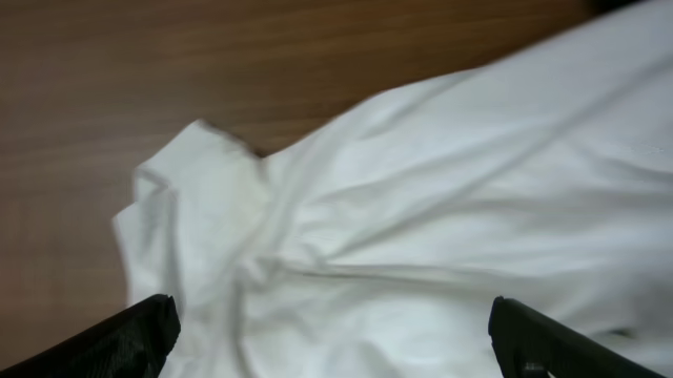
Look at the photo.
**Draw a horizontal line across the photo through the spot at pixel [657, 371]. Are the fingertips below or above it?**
above

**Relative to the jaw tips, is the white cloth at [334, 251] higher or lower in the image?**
higher

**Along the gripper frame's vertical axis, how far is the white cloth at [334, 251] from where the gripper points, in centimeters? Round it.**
down 8 cm

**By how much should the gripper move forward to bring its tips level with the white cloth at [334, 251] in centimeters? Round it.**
roughly 14 cm

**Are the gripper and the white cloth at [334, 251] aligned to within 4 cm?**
no

